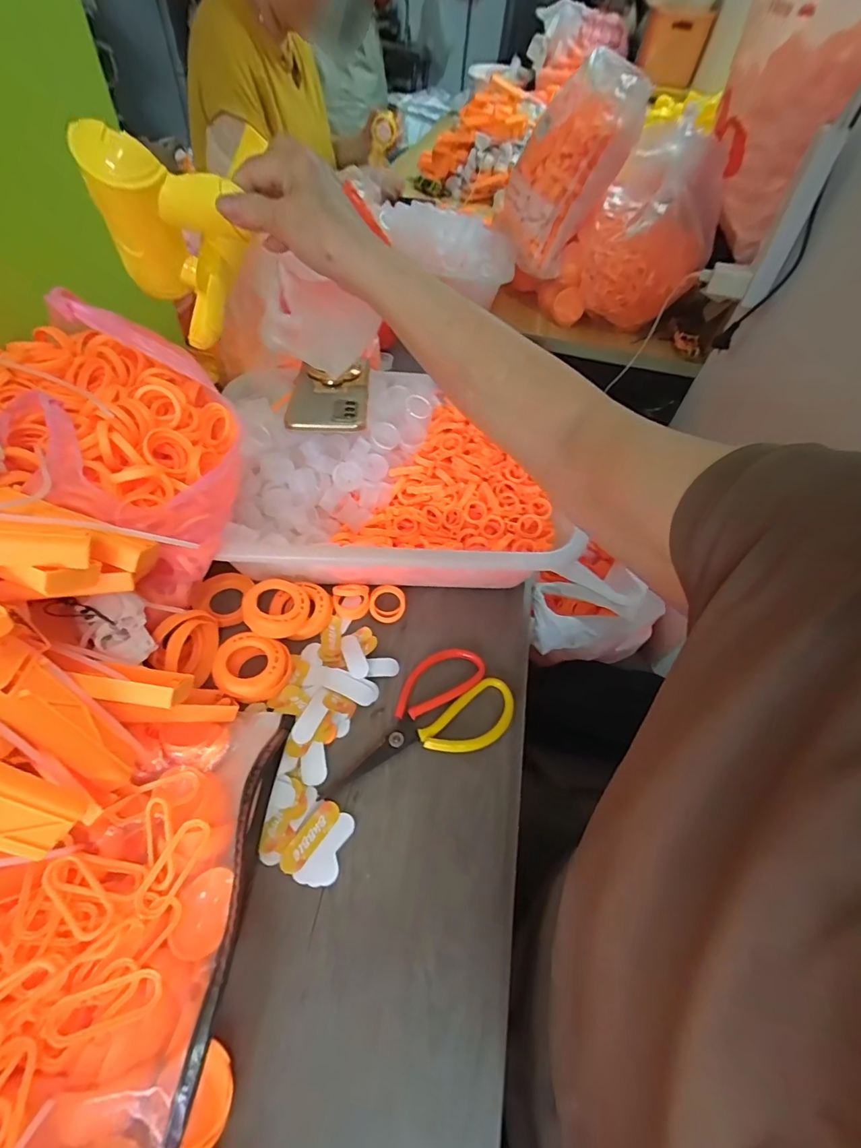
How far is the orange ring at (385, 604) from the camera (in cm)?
46.2
